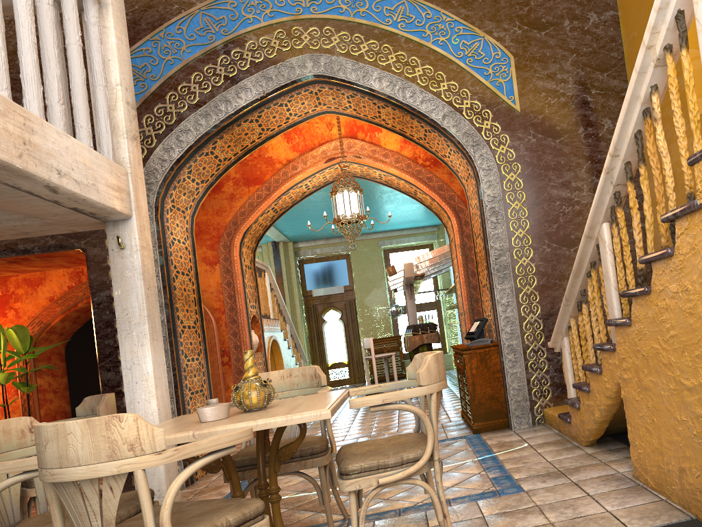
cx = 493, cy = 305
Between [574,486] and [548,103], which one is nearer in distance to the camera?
[574,486]

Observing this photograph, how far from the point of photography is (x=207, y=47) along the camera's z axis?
6.56 m

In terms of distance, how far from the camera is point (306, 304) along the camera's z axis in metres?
17.4

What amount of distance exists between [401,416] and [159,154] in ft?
16.6

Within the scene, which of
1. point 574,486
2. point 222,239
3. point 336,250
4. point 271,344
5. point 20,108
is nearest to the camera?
point 20,108

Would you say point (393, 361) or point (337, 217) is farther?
point (393, 361)

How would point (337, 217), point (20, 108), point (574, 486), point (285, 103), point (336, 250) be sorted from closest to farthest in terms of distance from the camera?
point (20, 108) < point (574, 486) < point (285, 103) < point (337, 217) < point (336, 250)

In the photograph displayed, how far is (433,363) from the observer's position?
3.27 metres

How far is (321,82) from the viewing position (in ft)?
22.5

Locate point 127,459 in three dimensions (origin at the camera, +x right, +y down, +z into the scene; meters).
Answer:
(-1.31, 0.56, 2.11)

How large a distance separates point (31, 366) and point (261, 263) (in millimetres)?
3877

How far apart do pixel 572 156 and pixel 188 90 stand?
14.7 feet

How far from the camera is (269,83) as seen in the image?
21.6 ft

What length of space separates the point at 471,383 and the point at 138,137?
13.6ft

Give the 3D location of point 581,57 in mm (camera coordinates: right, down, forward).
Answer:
(1065, -3083, 7262)

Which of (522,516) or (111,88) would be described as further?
(111,88)

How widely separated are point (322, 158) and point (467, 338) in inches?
173

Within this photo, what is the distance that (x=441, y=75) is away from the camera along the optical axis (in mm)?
6981

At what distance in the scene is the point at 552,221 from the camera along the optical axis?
23.3 ft

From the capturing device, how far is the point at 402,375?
16984 millimetres

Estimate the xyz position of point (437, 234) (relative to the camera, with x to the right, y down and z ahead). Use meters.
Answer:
(-1.72, -2.18, 17.91)

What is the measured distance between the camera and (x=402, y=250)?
58.6 feet

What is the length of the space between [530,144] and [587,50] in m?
1.41
